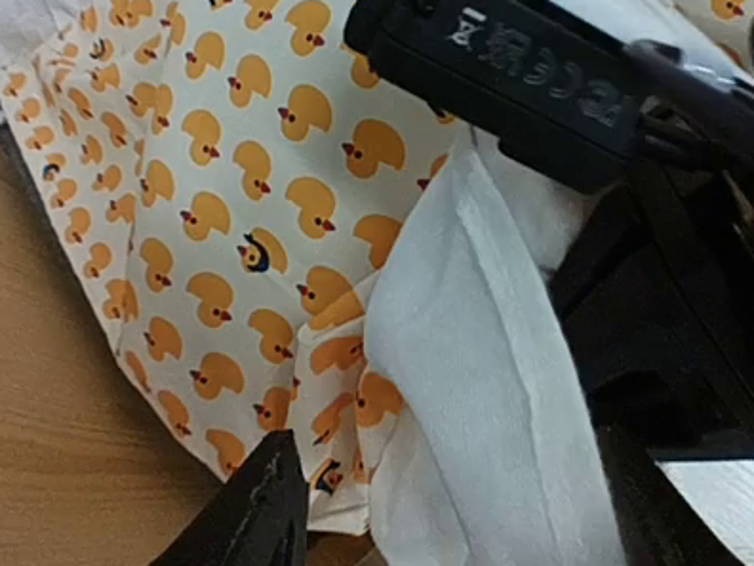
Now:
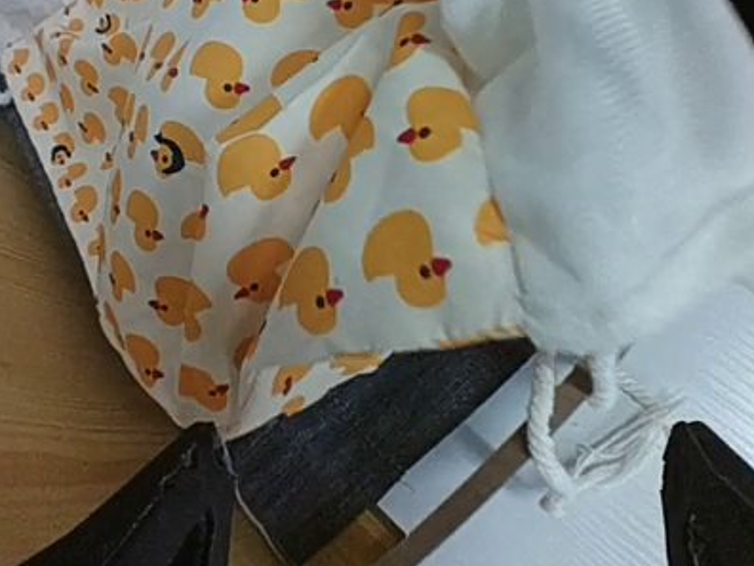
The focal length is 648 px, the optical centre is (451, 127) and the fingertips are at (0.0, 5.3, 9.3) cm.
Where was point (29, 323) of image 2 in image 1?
[16, 323]
